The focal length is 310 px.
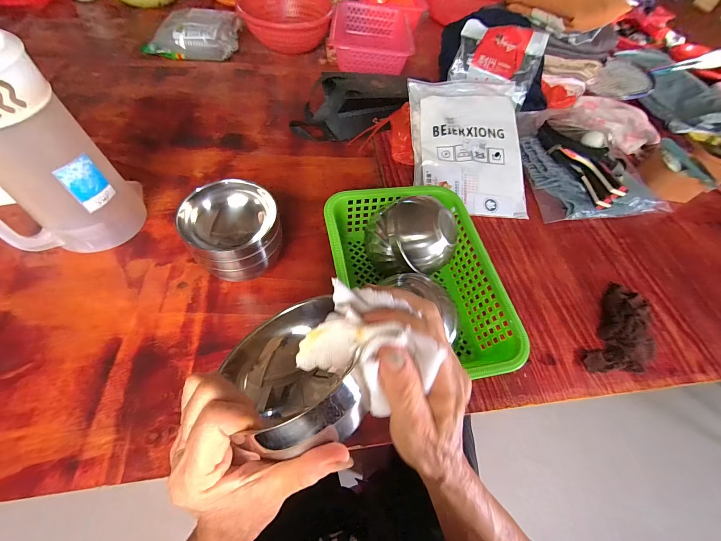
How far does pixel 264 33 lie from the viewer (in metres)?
0.853

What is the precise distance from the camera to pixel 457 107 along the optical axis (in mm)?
644

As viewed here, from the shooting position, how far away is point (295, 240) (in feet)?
1.720

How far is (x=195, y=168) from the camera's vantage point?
0.593 metres

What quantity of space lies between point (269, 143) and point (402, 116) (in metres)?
0.289

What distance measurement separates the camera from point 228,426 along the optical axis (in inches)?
6.78

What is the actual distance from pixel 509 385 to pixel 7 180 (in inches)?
27.72

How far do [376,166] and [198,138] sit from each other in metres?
0.378

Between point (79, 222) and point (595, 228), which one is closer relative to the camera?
point (79, 222)

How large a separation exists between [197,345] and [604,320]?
0.617 meters

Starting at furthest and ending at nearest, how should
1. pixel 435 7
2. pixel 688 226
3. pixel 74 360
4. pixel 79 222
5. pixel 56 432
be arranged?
pixel 435 7 > pixel 688 226 > pixel 79 222 > pixel 74 360 > pixel 56 432

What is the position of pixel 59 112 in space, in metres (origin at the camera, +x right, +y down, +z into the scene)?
(-0.364, -0.192, 0.373)

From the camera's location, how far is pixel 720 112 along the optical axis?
81.3 cm

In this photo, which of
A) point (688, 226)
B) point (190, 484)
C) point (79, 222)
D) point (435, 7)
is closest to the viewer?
point (190, 484)

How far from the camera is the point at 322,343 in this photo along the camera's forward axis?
0.214 meters

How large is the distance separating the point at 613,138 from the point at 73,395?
3.651 ft

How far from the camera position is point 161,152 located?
611mm

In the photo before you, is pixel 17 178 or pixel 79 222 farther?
pixel 79 222

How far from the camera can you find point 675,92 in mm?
976

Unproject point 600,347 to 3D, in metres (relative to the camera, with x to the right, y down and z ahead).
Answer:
(0.371, 0.118, 0.474)

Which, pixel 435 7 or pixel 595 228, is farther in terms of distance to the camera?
pixel 435 7

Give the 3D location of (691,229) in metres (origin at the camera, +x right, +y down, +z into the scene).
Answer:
(0.698, -0.086, 0.646)

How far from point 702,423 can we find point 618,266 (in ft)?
2.871
